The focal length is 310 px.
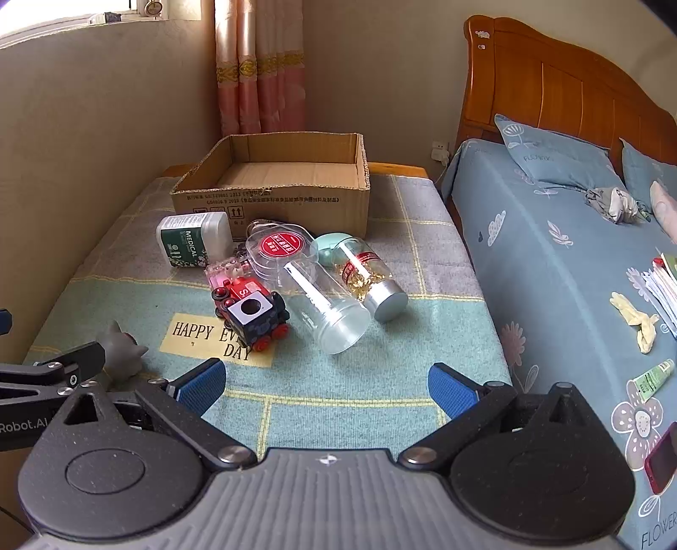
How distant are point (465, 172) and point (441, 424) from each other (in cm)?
118.6

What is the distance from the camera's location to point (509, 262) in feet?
2.558

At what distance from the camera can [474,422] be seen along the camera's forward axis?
0.217ft

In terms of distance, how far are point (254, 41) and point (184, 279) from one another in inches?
27.22

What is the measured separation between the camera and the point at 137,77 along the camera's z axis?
42.1 cm

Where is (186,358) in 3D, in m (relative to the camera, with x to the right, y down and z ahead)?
(-0.136, 0.066, 0.278)

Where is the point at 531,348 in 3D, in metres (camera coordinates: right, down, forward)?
(0.479, 0.137, 0.620)

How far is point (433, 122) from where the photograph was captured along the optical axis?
1309 millimetres

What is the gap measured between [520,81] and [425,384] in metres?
1.434

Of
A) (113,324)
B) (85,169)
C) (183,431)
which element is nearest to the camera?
(183,431)

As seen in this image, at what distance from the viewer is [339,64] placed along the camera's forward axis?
1.162 metres

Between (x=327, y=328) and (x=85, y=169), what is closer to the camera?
(x=327, y=328)

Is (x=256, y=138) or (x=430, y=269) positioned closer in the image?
(x=430, y=269)

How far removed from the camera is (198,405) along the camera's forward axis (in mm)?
107

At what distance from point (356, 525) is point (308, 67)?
1.559 m

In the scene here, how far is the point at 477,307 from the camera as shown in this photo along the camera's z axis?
1.081ft

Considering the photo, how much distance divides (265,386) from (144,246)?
289 mm

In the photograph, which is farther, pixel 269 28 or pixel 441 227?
pixel 269 28

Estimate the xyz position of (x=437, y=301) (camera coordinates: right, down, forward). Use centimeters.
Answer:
(12.2, 1.3, 33.6)

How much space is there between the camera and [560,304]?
53.6 cm

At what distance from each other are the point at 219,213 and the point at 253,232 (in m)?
0.052

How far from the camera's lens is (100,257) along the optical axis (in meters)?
0.377

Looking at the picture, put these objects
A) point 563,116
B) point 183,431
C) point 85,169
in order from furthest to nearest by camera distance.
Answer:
point 563,116, point 85,169, point 183,431
